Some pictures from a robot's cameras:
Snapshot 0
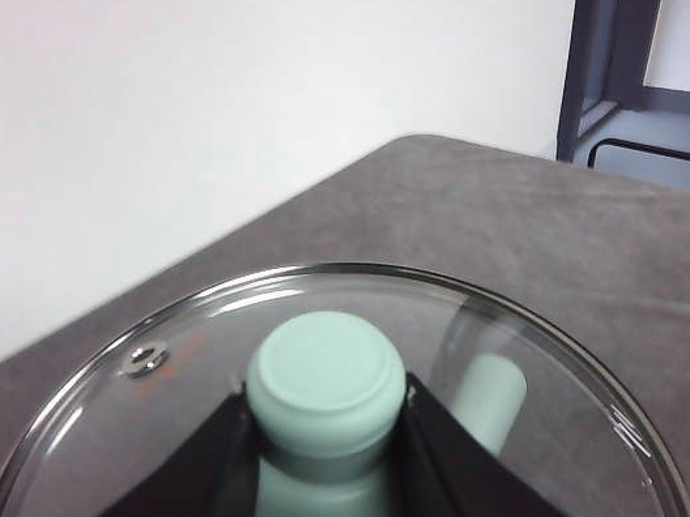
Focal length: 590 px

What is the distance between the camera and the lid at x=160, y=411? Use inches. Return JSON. {"value_in": 6.5}
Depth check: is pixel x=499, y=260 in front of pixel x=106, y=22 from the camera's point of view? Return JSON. {"value": false}
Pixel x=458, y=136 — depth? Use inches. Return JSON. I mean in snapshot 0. {"value_in": 39.9}
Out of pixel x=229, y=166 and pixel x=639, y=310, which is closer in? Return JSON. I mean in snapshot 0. {"value": "pixel x=639, y=310"}
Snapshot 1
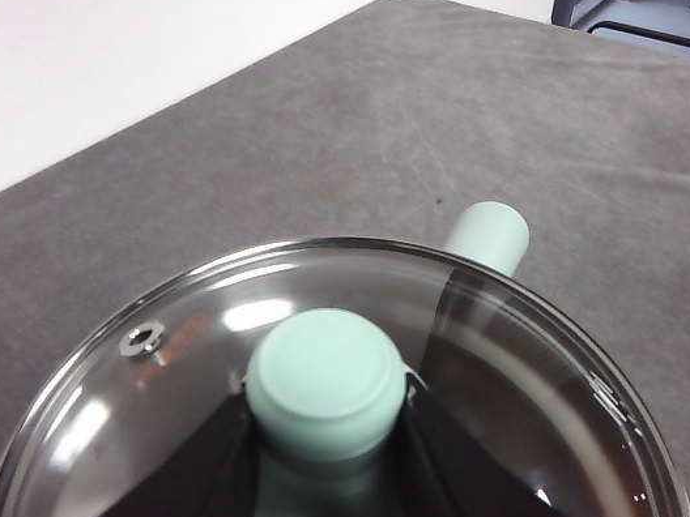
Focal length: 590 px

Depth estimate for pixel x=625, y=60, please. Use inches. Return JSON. {"value_in": 24.7}
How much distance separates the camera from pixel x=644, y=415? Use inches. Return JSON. {"value_in": 5.9}
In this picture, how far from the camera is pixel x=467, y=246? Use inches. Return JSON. {"value_in": 9.4}
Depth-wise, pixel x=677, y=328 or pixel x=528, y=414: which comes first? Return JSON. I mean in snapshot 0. {"value": "pixel x=528, y=414"}
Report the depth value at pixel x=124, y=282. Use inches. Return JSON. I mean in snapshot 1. {"value_in": 15.5}
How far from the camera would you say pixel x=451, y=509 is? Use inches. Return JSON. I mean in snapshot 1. {"value_in": 3.0}
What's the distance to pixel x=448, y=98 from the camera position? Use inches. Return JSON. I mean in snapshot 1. {"value_in": 22.6}
